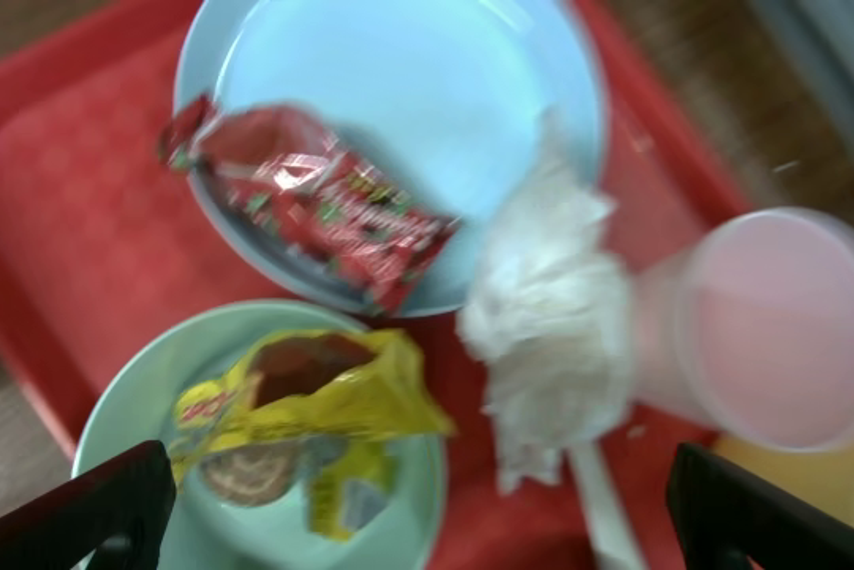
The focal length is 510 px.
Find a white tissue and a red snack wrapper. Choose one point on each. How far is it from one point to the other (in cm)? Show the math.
White tissue: at (544, 315), depth ≈ 17.8 cm
Red snack wrapper: at (302, 184), depth ≈ 19.3 cm
Gap in the image plane ≈ 10.0 cm
Depth gap = 19.3 - 17.8 = 1.5 cm
Straight-line distance = √(gap in the image plane² + depth gap²) = √(10.0² + 1.5²) = 10.1 cm
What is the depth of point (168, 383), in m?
0.185
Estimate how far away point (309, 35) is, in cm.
23.9
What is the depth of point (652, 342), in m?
0.168
